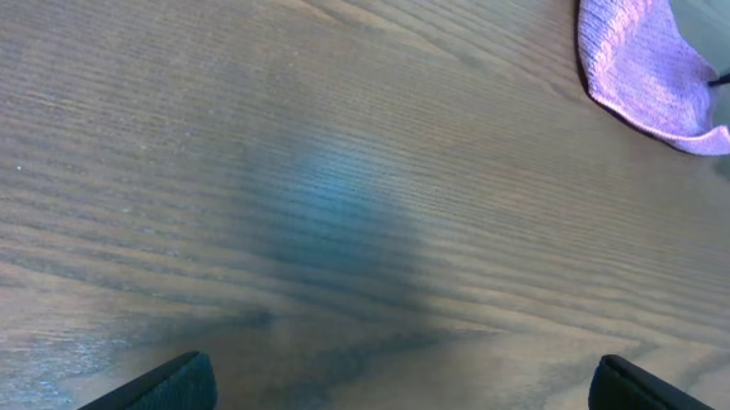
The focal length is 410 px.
Tool tip moves 0.71 m along its heading. Still short of the cloth at <650, 75> afterwards? Yes or no? No.
In this wrist-cam shot, is the cloth at <650, 75> on the left or the right side of the fingers? right
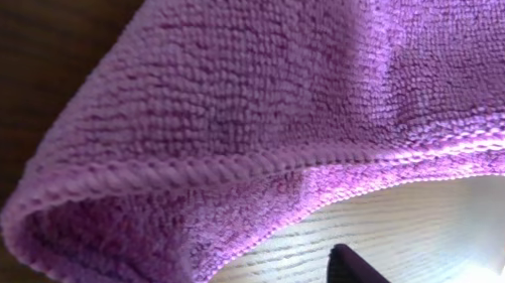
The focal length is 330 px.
In this wrist-cam shot, is the cloth at <302, 84> on the left or the right side of the fingers? right
